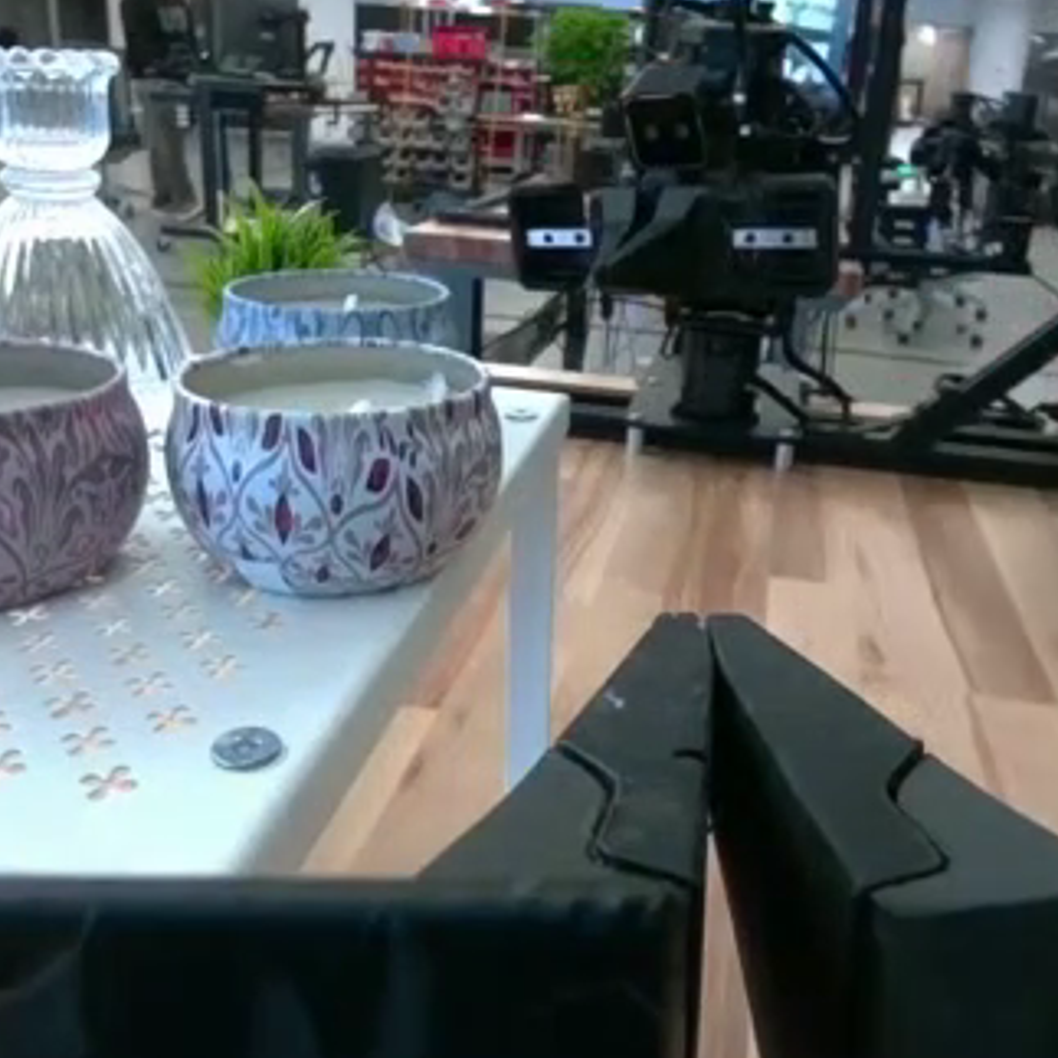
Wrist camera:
A card covers exactly one half of the image, right or left. Which half must it be if the part of the round patterned candle stick holder seen at (60, 283) is showing?
Right.
Which side of the image centre is crowded by the round patterned candle stick holder seen at (60, 283), right or left?
Left.
If someone looks at this photo as it is, which side, left or right, should they search for the blue-patterned cup seen at (293, 306)?
Left.
In a nearest-first ordering of the round patterned cup seen at (329, 437) and the blue-patterned cup seen at (293, 306) by distance from the camera, would placing the blue-patterned cup seen at (293, 306) first be wrong or correct?
Wrong.
